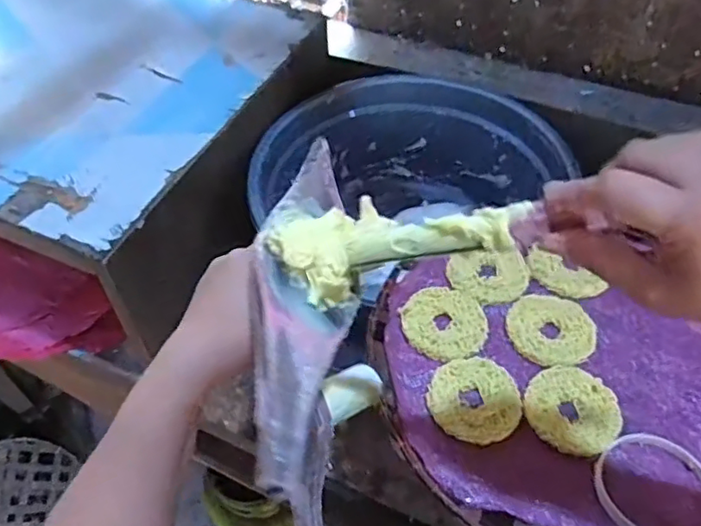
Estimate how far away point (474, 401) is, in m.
0.514
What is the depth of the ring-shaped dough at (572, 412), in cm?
51.0
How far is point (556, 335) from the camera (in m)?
0.556
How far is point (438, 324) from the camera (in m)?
0.562
